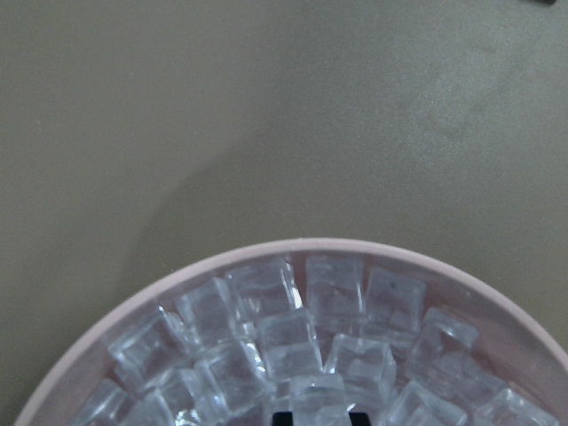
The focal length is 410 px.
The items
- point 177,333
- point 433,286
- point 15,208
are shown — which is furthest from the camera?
point 15,208

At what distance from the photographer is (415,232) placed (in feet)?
0.731

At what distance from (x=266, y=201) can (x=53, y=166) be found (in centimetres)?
11.1

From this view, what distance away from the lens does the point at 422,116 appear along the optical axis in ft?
0.735

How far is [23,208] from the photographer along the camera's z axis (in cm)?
21.0

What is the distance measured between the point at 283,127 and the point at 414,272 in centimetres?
9.9

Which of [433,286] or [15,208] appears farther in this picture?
[15,208]

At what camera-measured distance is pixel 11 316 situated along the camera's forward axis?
209 millimetres

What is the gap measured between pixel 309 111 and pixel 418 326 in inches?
4.75

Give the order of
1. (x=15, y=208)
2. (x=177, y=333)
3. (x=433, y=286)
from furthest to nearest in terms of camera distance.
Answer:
(x=15, y=208), (x=433, y=286), (x=177, y=333)

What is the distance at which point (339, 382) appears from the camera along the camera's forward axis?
0.163m

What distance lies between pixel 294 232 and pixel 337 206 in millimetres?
27

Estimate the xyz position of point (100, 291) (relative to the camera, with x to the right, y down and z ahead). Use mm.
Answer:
(-95, 41, 212)

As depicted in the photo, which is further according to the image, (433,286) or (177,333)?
(433,286)

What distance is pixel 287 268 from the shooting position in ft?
0.567

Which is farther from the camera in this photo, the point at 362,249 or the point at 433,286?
the point at 362,249

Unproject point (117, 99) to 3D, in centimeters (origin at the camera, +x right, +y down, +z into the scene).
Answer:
(-8.7, -5.9, 21.4)

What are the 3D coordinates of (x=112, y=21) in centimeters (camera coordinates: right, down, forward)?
(-9.1, -10.0, 21.5)

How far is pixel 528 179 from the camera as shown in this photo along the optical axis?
8.95 inches

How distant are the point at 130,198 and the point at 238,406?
4.63 inches

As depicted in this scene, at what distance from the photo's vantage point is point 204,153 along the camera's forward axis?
217 mm

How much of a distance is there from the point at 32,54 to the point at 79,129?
0.150 ft

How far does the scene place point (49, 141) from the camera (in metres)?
0.212
